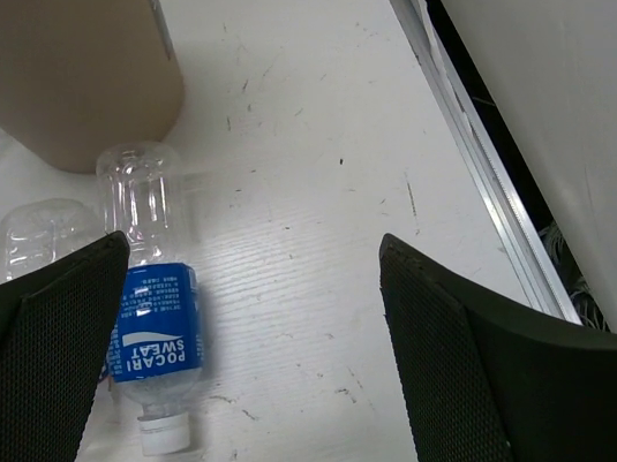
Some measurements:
Query: If the metal rail @ (479, 175) slid straight away from the gripper, which way would it move across this image, right or left?
1: right
2: left
Result: 1
Query: Suppose the wrist-camera picture is spun 180 degrees. Of the metal rail @ (479, 175) or the blue-label bottle @ (157, 313), which ends up closer to the image's bottom?
1: the metal rail
2: the blue-label bottle
Result: 1
Query: To help a person at the camera spot the metal rail @ (479, 175), should I tell them it's left or right of the blue-label bottle @ (157, 313)?
1: left
2: right
Result: 2
